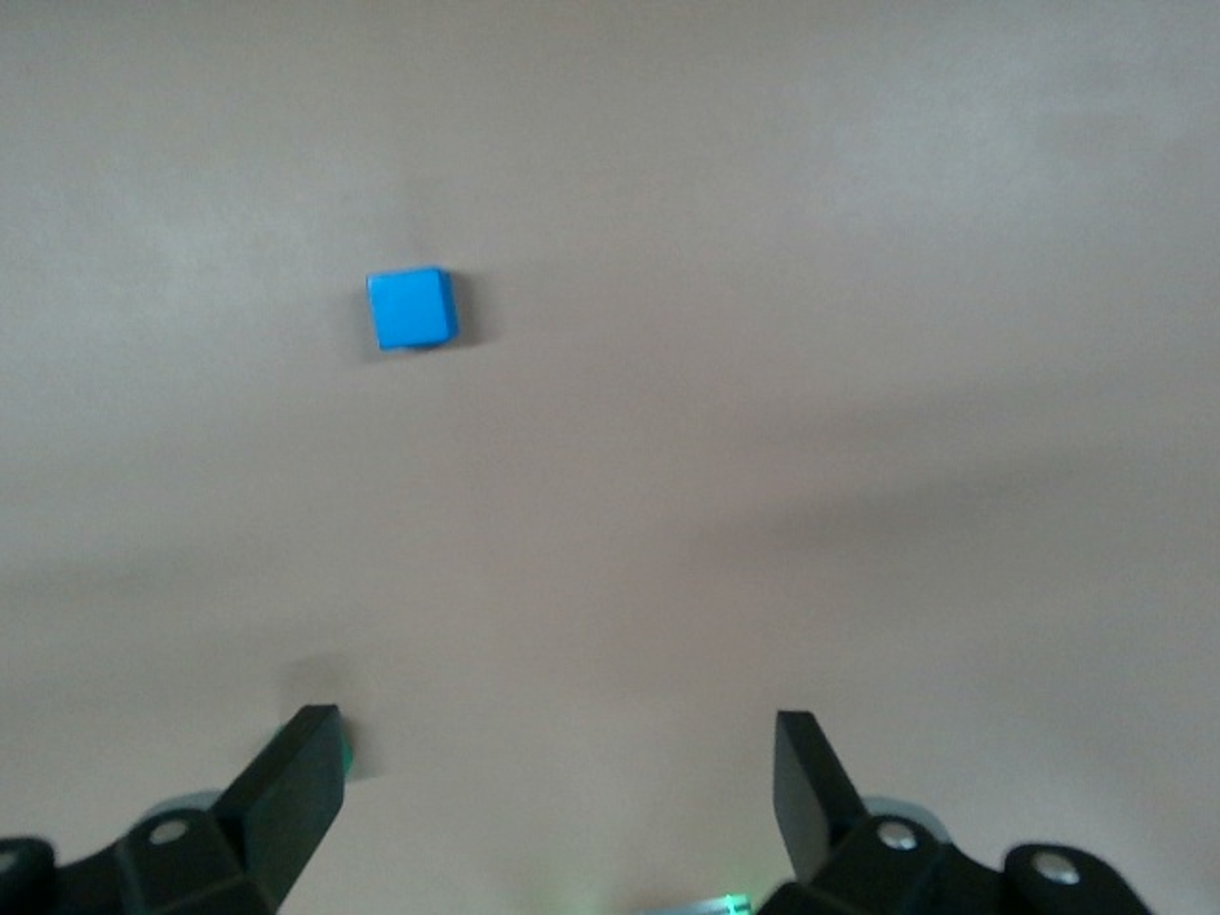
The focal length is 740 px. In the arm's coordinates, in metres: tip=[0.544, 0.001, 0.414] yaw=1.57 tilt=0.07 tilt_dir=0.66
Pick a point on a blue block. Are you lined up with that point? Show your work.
Blue block: at (412, 300)
Spot straight below the gripper: (572, 447)
Offset right in the picture ~ -0.105 m
Offset up in the picture ~ 0.110 m
Picture right, in the arm's axes = (cos(yaw), sin(yaw)) = (cos(1.57), sin(1.57)) = (0.001, 1.000)
Picture up, in the arm's axes = (-sin(yaw), cos(yaw)) = (-1.000, 0.001)
Move = offset right * picture right + offset up * picture up = -0.105 * (0.001, 1.000) + 0.110 * (-1.000, 0.001) = (-0.110, -0.105) m
Target = tip + move = (0.544, 0.001) + (-0.110, -0.105) = (0.434, -0.104) m
Length of the move = sqrt((-0.110)**2 + (-0.105)**2) = 0.152 m
Lined up (within 0.02 m)? 0.152 >= 0.02, so no
